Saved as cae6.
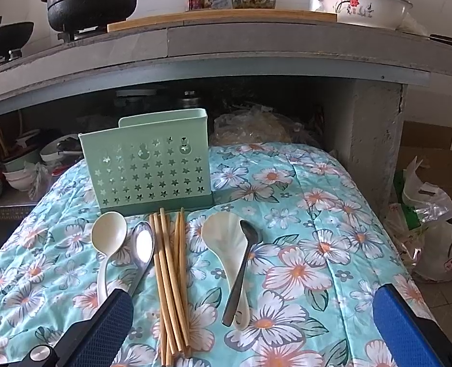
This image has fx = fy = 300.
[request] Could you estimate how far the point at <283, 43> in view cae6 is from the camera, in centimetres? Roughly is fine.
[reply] 49 cm
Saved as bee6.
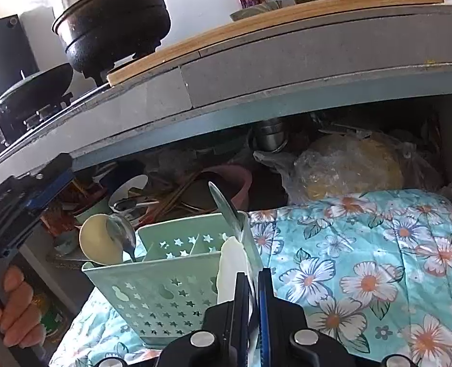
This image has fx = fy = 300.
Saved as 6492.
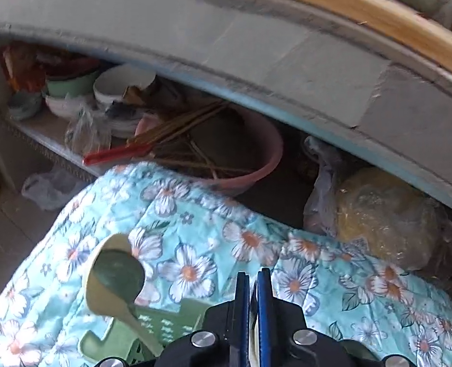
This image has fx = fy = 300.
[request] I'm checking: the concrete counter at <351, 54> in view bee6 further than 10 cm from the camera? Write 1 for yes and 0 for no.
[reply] 1
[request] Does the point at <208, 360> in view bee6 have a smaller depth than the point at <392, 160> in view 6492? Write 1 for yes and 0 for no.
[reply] 1
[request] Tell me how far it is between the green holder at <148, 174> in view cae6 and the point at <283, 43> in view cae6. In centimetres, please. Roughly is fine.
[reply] 33 cm
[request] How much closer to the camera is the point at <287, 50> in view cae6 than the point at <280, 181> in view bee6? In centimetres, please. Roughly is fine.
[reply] 27 cm
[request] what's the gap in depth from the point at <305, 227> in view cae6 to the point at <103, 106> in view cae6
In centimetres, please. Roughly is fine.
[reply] 65 cm
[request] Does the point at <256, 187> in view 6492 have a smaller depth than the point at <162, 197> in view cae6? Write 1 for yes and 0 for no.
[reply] 0
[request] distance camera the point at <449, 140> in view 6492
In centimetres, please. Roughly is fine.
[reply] 16 cm
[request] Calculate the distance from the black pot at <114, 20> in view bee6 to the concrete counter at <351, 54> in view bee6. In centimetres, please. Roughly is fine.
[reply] 50 cm
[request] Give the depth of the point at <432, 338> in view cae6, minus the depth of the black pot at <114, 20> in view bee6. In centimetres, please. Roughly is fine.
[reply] -47 cm
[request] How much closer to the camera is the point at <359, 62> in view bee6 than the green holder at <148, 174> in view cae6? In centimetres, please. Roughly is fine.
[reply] 16 cm
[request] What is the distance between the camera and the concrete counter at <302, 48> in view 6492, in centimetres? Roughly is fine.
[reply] 18 cm
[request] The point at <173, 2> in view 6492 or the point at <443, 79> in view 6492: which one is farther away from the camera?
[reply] The point at <173, 2> in view 6492
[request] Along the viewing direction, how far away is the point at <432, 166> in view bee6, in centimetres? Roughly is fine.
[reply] 51 cm
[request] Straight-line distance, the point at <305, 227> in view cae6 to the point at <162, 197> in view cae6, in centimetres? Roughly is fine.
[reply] 21 cm
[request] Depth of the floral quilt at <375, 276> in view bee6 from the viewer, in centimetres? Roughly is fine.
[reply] 29 cm
